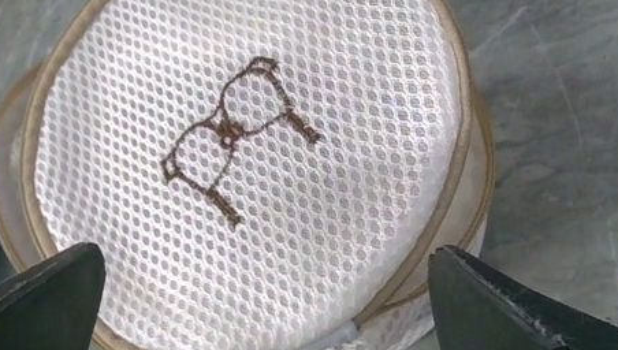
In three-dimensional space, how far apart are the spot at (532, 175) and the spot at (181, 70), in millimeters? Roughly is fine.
151 mm
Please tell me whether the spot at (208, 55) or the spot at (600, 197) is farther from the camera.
the spot at (600, 197)
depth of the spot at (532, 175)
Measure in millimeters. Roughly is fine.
254 mm
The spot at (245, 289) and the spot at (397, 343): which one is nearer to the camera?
the spot at (245, 289)
